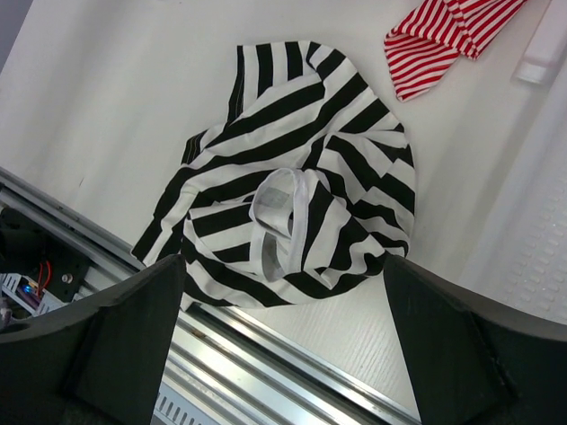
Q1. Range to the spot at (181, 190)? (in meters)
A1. Around 0.402 meters.

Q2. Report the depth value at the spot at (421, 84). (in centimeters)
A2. Around 37.1 centimeters.

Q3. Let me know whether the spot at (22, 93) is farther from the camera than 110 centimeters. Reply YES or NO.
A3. NO.

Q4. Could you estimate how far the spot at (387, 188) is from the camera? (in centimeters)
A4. Around 36.7 centimeters.

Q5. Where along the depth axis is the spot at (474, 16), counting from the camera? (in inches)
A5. Around 13.2 inches.

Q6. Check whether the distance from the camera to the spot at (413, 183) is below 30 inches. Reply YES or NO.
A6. YES.

